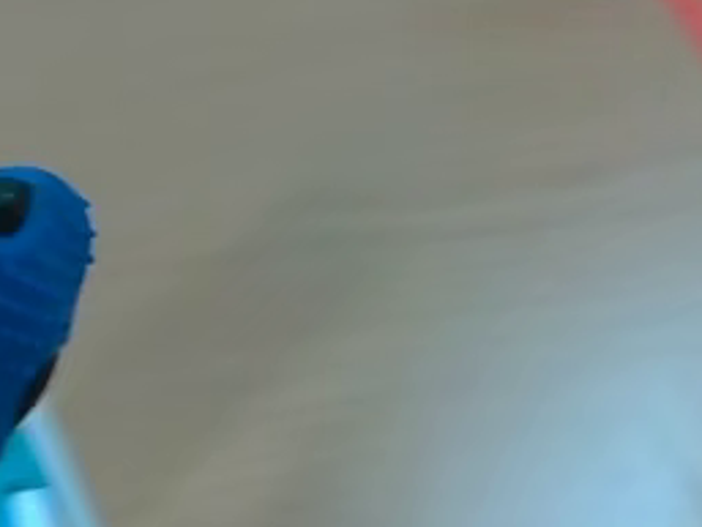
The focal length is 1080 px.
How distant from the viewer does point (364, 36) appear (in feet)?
1.385

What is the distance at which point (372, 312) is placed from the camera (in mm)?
339

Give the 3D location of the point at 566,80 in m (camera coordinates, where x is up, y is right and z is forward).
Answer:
(0.070, 0.083, 0.405)

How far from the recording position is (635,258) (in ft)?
1.153

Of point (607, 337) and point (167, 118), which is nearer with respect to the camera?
point (607, 337)

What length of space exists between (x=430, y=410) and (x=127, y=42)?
0.199 metres

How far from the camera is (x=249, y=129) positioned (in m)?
0.390

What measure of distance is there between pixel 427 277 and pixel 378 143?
62mm

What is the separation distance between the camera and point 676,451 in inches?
12.13

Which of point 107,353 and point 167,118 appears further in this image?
point 167,118

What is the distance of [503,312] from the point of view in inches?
13.33

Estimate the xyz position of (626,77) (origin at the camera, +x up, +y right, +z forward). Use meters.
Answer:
(0.072, 0.106, 0.407)

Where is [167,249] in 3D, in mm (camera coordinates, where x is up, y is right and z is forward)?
(5, -60, 355)

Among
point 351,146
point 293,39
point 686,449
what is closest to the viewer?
point 686,449

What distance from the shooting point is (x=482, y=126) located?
1.281 ft

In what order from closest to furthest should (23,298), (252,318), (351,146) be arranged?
(23,298) < (252,318) < (351,146)

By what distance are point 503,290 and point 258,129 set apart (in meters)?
0.110

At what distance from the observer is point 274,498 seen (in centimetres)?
30.1

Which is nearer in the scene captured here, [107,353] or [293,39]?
[107,353]

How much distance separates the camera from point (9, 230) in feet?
0.329

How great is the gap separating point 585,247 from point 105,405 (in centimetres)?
16.0

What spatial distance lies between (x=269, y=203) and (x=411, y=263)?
0.054 meters

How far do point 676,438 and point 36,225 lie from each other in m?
0.248
